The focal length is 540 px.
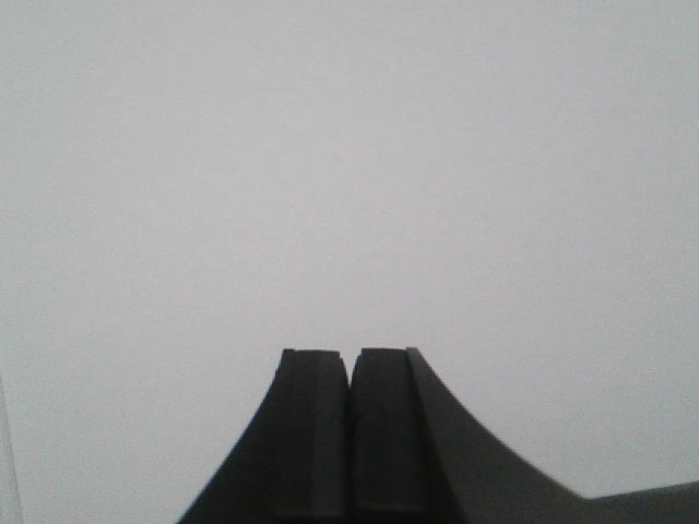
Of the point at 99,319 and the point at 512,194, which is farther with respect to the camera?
the point at 99,319

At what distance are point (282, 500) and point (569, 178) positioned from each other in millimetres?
790

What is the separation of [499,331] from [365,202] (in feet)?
0.905

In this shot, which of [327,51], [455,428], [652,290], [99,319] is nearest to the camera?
[455,428]

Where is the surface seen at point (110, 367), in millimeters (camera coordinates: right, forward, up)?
(-390, 892, -200)

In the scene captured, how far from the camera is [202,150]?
2.758ft

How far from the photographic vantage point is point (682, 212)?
74.5 centimetres

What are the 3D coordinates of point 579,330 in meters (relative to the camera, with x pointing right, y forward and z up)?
(0.325, 0.760, -0.118)

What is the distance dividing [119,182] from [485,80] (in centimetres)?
57.2

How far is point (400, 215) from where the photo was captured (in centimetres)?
81.8

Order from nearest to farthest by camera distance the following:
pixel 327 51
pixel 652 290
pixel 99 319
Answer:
1. pixel 652 290
2. pixel 327 51
3. pixel 99 319

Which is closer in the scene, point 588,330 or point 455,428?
point 455,428

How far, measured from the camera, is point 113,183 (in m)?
0.822

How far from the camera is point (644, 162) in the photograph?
0.758 m

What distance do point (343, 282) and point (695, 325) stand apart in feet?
1.606

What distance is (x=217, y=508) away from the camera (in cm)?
6.7

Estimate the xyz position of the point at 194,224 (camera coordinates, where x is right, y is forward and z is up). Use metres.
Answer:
(-0.250, 0.878, 0.036)

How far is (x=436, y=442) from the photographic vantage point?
0.254 ft

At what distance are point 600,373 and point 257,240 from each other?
0.539 m

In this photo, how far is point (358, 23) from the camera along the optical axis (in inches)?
32.39

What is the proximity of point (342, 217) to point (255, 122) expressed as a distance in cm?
20.2

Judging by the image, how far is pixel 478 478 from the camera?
69 mm
